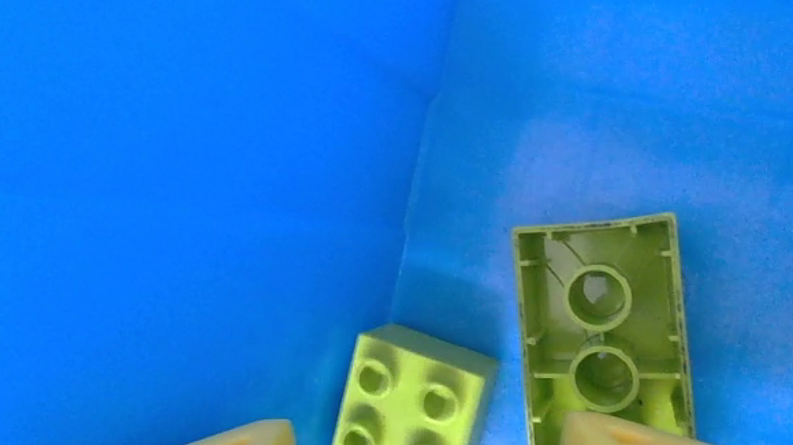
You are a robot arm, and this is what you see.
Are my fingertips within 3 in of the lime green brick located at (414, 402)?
Yes
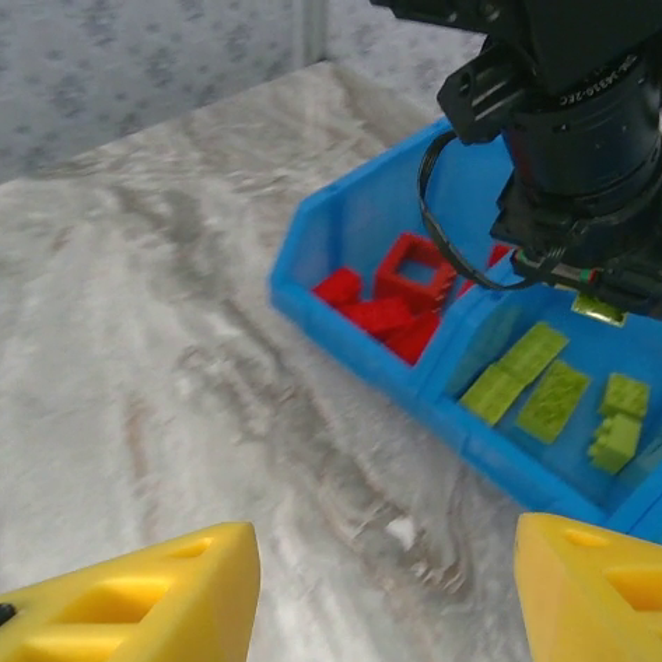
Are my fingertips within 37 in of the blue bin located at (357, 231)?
Yes
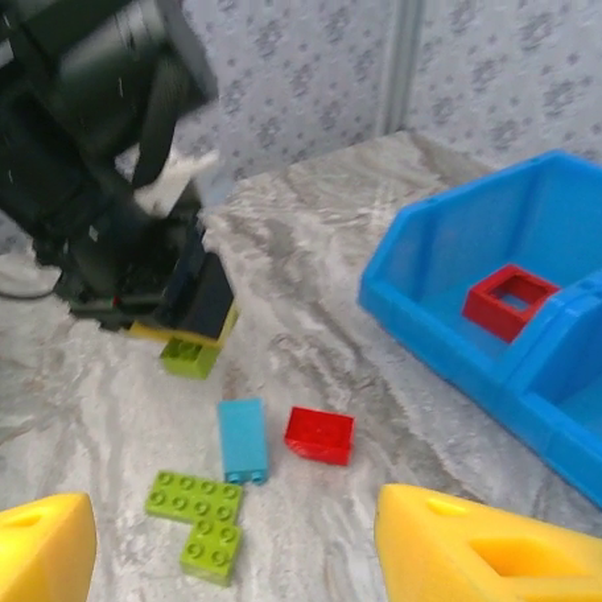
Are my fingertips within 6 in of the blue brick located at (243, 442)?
No
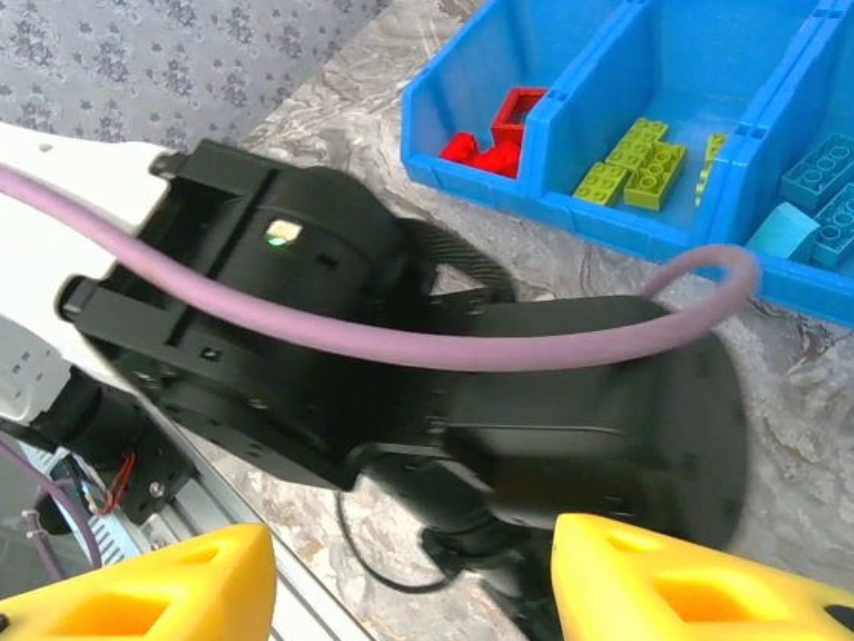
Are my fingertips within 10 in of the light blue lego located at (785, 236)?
No
